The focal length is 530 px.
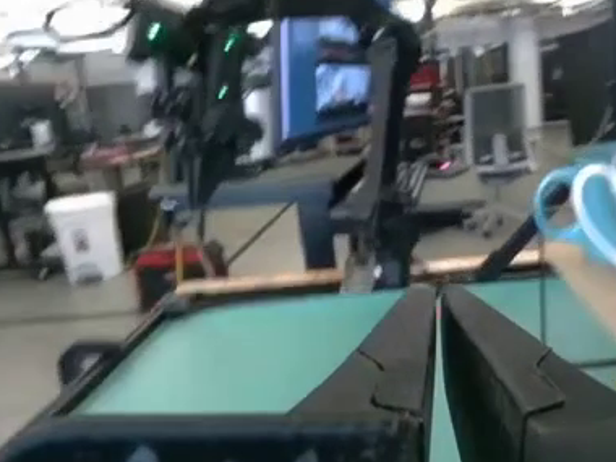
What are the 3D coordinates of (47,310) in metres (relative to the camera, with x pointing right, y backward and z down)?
(-1.618, -3.604, 0.498)

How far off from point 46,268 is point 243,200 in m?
3.676

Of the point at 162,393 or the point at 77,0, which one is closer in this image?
the point at 162,393

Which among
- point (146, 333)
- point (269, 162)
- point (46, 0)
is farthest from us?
point (46, 0)

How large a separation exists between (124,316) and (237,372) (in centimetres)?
287.3

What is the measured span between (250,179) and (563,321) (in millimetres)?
827

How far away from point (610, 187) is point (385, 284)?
49.5 centimetres

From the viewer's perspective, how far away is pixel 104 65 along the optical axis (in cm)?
493.4

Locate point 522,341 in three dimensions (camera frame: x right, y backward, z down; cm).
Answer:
(3.2, -7.4, 1.6)

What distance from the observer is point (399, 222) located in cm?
78.5

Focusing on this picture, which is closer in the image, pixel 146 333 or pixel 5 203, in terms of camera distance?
pixel 146 333

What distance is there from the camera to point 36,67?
4.660m

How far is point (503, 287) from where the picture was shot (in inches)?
29.67

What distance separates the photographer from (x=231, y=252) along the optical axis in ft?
12.381

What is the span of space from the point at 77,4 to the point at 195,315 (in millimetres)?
4365

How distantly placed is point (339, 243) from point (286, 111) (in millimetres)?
337

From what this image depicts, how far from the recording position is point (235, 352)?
2.306ft

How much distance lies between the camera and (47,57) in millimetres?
4699

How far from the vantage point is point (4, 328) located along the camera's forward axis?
340.0 cm

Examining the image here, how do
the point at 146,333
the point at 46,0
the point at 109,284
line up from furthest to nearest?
the point at 46,0, the point at 109,284, the point at 146,333

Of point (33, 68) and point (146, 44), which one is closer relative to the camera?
point (146, 44)

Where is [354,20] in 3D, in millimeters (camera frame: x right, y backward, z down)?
(64, -708, -289)

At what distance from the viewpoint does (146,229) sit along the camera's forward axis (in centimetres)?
458.7
